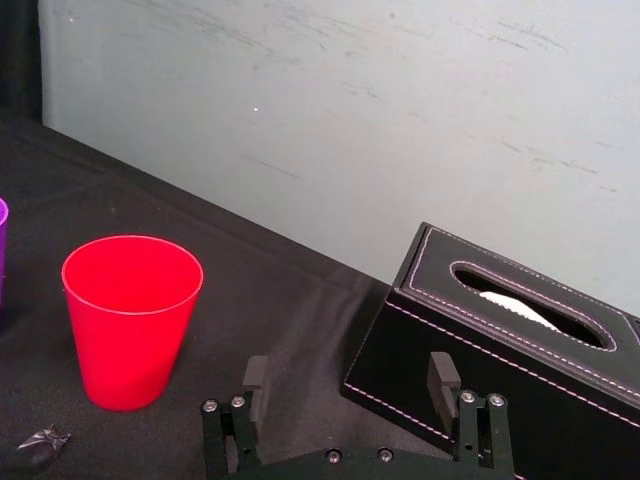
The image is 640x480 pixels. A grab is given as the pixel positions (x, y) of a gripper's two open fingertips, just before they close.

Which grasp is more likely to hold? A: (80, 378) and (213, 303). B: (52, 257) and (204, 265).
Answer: A

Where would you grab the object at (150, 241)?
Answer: [[36, 313], [214, 316]]

